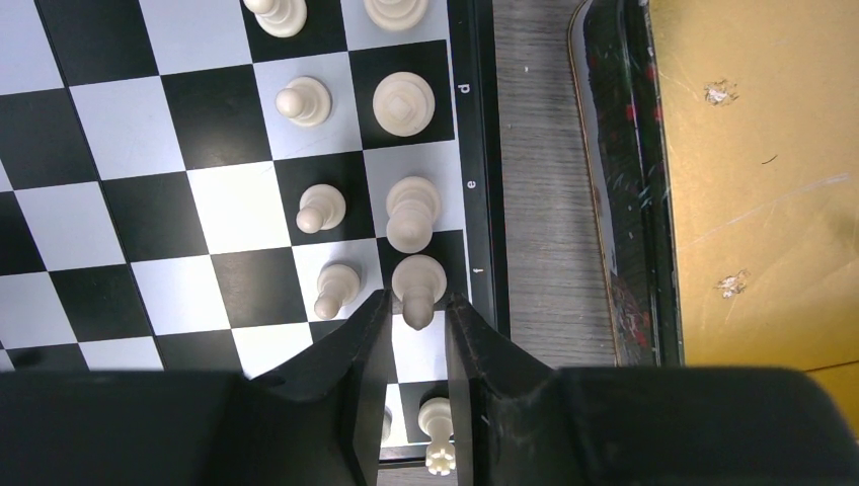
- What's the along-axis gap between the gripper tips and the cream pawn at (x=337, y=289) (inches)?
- 0.2 in
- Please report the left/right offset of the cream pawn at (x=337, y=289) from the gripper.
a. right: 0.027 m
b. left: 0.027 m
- b
